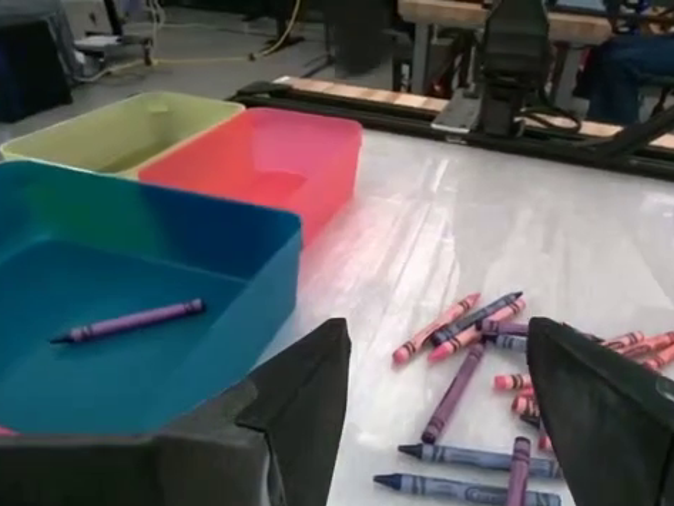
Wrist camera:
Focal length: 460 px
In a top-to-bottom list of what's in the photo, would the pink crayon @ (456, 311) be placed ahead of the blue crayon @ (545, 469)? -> yes
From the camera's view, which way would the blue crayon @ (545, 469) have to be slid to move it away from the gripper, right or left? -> right
